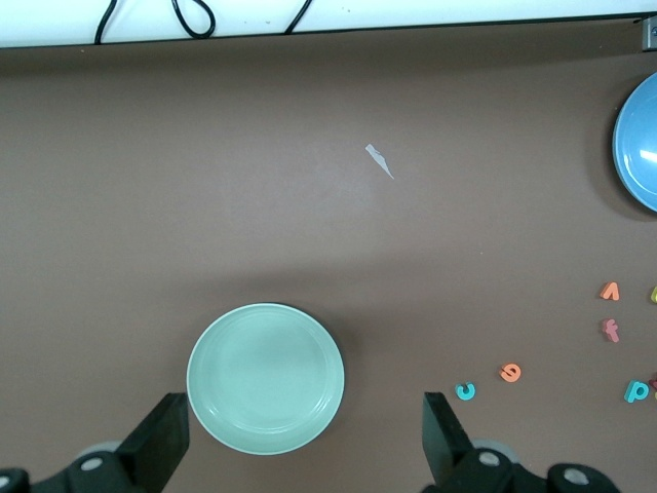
L/R offset from the jaws to the plate at [265, 370] ... Left by 8 cm
remaining stroke from the fingertips to the plate at [265, 370] ... 35 cm
